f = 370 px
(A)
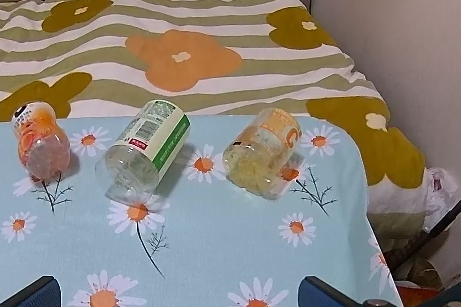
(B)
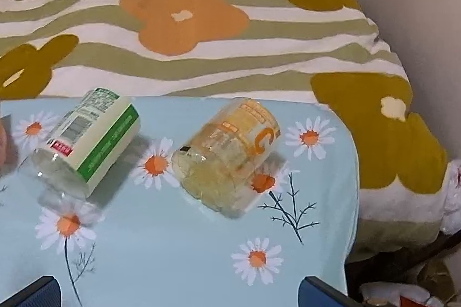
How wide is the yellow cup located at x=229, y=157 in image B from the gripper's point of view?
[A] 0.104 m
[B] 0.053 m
B
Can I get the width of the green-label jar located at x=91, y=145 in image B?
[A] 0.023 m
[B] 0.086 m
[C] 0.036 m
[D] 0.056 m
D
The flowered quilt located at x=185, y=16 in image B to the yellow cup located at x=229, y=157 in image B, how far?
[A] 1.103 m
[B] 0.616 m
B
